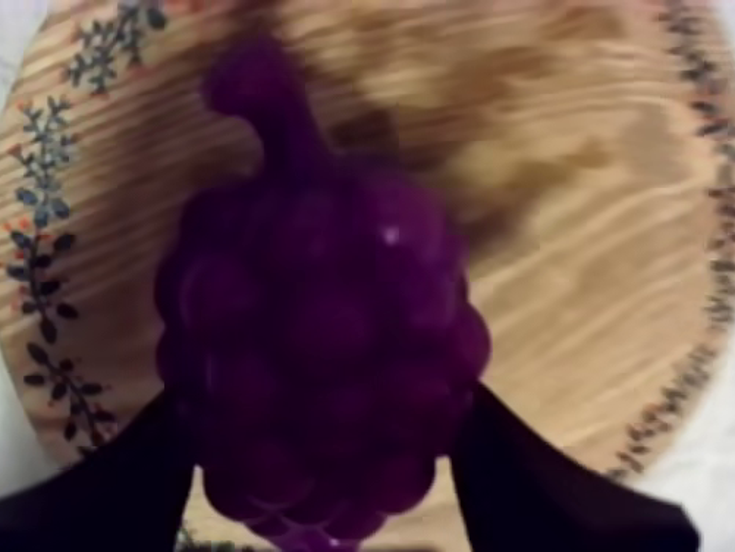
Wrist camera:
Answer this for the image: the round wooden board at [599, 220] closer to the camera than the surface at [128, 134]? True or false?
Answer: false
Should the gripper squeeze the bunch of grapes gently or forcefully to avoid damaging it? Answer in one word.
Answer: Gently
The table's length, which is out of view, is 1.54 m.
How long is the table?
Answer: The table is 1.54 m long.
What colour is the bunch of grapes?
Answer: Dark purple
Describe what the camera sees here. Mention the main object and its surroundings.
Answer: A shiny toy-like bunch of grapes with a curved stem sits between two dark gripper fingers. Beneath it is a round wooden surface with a leafy pattern around its rim, lying on something pale.
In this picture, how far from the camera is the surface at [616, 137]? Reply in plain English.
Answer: 18.8 cm from the camera.
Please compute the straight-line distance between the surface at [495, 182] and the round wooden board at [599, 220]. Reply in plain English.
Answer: That's roughly 4.6 cm.
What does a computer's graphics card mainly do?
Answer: It produces the images that are shown on the screen.
